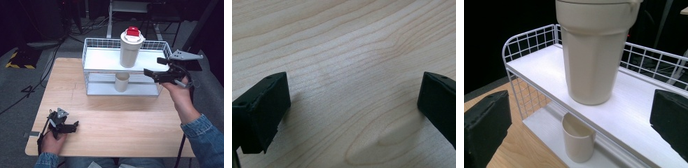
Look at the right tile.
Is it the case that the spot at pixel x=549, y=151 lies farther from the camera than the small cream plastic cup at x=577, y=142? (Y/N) Y
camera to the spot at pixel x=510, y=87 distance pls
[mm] Around 577 mm
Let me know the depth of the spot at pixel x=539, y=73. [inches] Around 11.4 in
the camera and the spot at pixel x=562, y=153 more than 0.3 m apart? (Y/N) Y
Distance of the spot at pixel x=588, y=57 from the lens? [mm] Around 175 mm
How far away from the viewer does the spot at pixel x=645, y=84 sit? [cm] Around 26.5 cm
